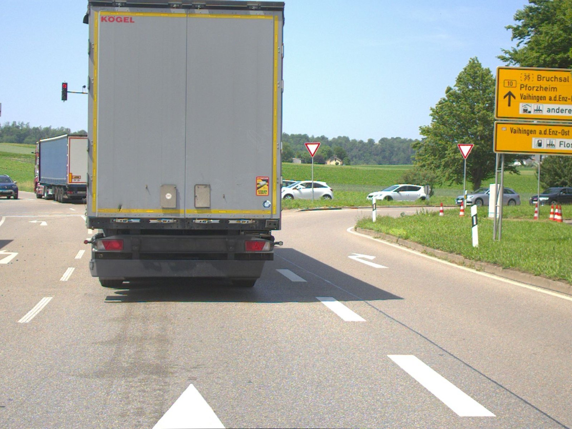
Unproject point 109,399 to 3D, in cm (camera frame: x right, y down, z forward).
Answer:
(-128, 134, 886)

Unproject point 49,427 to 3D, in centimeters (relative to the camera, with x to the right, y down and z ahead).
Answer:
(-154, 138, 797)

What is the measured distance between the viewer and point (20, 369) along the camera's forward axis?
10.2 meters

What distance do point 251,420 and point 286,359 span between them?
2.92 meters

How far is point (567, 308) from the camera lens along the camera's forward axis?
16191mm

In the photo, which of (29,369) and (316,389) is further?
(29,369)

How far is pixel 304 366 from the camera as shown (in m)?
10.6

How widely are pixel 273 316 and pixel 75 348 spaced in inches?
158

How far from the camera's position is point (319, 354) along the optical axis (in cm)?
1140

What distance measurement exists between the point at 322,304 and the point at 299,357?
15.6ft

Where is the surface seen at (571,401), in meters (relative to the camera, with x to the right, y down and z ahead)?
(2.10, 1.36, 9.05)

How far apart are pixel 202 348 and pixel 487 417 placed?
13.1 feet

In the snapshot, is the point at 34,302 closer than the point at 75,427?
No

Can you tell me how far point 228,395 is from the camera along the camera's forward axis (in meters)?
9.24

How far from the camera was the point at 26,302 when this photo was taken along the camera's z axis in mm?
15869

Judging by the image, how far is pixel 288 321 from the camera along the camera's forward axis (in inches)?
560

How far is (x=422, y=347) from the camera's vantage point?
1203 centimetres

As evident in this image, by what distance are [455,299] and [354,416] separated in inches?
361

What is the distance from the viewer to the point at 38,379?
9.68 m

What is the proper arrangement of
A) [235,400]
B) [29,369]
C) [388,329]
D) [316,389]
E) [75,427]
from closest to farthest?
[75,427], [235,400], [316,389], [29,369], [388,329]

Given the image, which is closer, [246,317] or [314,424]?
[314,424]

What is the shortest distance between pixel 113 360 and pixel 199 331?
6.84ft

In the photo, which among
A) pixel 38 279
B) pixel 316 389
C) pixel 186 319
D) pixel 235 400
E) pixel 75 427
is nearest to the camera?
pixel 75 427
